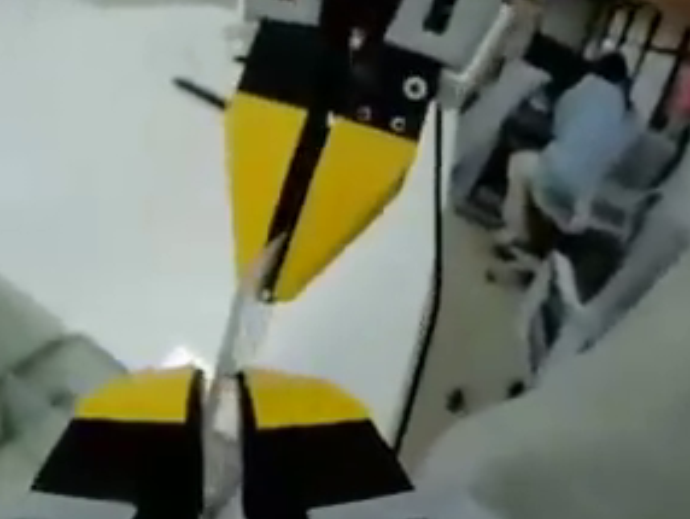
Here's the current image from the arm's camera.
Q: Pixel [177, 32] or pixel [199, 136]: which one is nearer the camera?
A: pixel [199, 136]
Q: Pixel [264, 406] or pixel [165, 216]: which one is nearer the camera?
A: pixel [264, 406]
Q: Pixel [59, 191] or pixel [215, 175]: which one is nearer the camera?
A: pixel [59, 191]
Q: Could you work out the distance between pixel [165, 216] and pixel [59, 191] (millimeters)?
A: 99 mm
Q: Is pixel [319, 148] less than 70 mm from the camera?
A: no
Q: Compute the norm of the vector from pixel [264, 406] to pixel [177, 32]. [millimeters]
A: 1076 mm
